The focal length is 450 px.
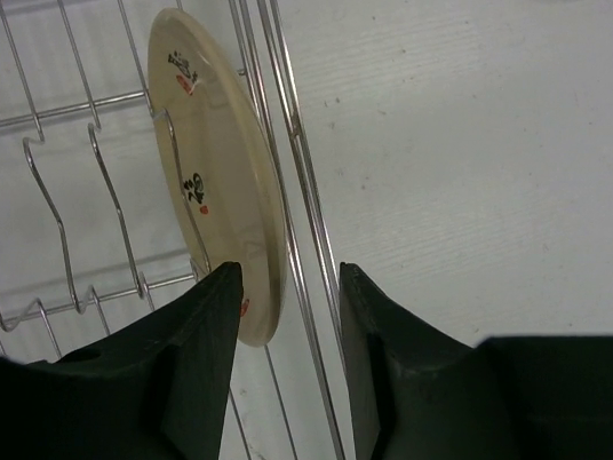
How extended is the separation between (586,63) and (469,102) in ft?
0.283

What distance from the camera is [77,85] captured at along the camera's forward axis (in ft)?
0.846

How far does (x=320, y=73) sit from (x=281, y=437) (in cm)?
25.2

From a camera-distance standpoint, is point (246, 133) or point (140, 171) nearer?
point (246, 133)

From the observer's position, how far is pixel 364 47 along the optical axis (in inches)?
10.85

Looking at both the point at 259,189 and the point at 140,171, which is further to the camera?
the point at 140,171

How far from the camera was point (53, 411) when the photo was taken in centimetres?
4.5

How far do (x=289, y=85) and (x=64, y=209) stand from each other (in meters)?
0.157

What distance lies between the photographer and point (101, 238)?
277mm

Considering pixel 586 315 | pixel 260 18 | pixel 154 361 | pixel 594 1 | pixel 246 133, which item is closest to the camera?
pixel 154 361

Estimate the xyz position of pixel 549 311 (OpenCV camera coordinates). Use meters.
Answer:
(0.181, 0.061, 0.331)

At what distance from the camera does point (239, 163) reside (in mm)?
151

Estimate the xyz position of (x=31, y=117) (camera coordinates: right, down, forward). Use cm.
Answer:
(-16.0, -6.6, 25.7)

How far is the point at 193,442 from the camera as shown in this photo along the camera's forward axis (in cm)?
8.8

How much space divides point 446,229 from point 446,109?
8.0cm

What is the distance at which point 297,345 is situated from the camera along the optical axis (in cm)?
31.0

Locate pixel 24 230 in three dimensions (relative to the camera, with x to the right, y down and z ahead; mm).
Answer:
(-172, 0, 270)

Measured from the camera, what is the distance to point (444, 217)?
30.5 cm

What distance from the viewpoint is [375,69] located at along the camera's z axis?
0.917 feet

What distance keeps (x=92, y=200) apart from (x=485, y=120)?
10.13 inches

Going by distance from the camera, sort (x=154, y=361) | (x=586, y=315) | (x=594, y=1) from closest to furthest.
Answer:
(x=154, y=361)
(x=594, y=1)
(x=586, y=315)

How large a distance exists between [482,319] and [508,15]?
0.208 meters

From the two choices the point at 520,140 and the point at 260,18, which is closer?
the point at 260,18
